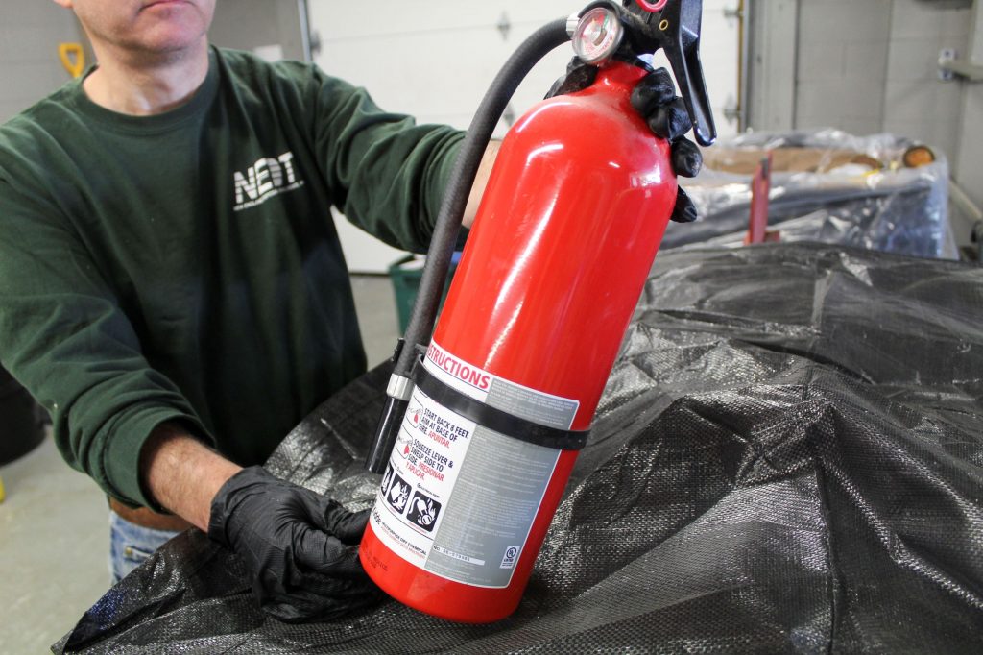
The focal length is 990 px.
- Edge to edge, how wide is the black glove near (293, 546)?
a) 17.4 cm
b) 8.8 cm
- b
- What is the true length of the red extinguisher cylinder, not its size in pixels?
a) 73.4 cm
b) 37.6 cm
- b
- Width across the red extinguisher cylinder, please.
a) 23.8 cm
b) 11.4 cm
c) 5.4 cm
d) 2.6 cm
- b
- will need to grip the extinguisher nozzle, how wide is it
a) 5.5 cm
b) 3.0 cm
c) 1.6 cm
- c
